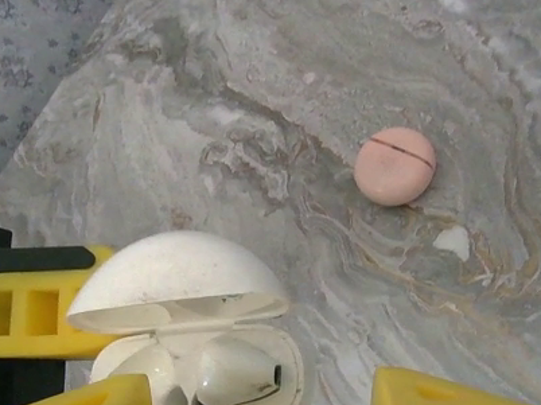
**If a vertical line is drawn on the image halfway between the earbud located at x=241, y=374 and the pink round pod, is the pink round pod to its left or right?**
Right.

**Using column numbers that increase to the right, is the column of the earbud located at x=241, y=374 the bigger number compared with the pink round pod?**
No.

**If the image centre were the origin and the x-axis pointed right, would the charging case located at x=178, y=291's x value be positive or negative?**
Negative.

